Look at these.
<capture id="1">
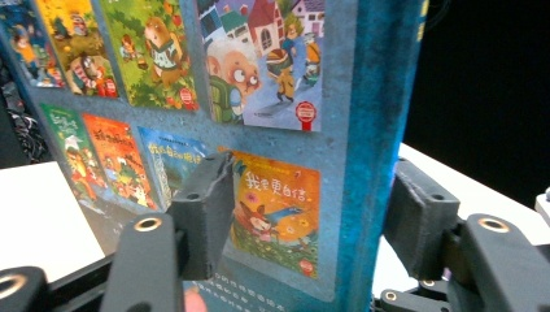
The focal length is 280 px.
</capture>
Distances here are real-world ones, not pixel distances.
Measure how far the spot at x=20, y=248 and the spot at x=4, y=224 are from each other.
5.9 centimetres
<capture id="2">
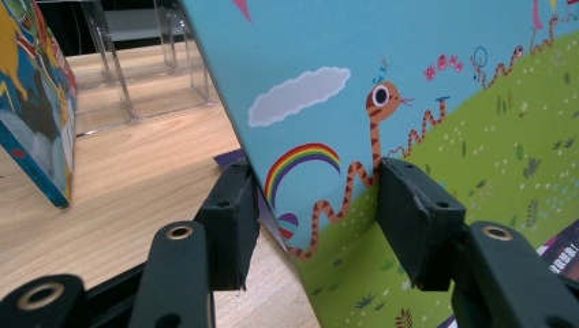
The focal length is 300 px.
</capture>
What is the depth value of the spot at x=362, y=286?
10.5 centimetres
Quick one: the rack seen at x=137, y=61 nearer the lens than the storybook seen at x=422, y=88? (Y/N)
N
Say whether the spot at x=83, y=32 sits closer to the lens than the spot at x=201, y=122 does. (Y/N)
N
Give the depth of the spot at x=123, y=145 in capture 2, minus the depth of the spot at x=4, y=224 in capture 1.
-7.4 centimetres
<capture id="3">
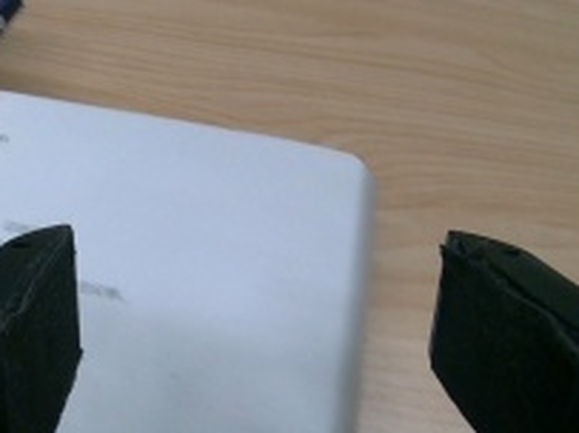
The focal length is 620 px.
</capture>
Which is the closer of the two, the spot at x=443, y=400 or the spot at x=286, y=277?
the spot at x=286, y=277
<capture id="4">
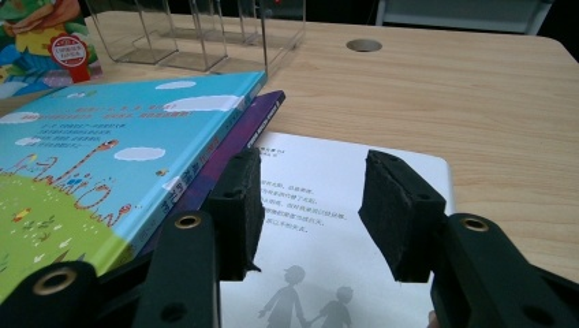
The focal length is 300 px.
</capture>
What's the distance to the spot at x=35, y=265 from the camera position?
12.5 centimetres
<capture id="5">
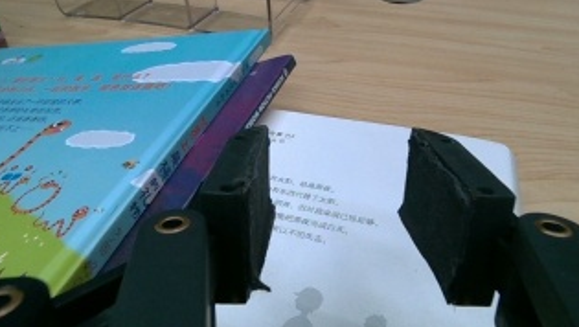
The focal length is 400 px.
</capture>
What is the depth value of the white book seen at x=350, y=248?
14.6 centimetres
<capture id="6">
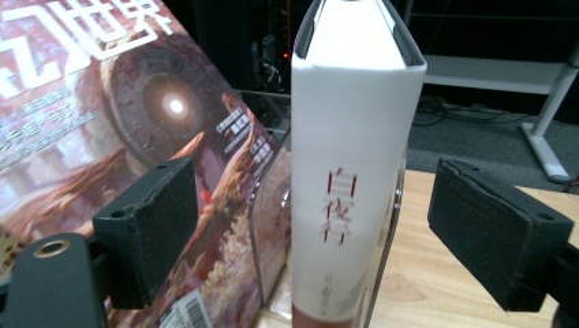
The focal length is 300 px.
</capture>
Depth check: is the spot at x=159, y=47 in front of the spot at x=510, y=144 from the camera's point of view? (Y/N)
Y
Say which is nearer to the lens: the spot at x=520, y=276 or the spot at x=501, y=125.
the spot at x=520, y=276
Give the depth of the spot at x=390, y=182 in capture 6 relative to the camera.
10.9 centimetres
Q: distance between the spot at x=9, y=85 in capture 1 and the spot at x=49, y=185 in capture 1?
147.6 centimetres
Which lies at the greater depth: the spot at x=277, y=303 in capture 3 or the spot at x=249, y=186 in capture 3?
the spot at x=249, y=186 in capture 3
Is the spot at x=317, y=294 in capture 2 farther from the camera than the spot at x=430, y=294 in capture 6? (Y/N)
N
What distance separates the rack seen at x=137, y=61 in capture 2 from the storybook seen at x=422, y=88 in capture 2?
43.2 centimetres
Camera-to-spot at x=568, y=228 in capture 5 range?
6.6 centimetres
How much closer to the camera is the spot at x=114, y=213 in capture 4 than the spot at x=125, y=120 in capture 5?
5.2 centimetres
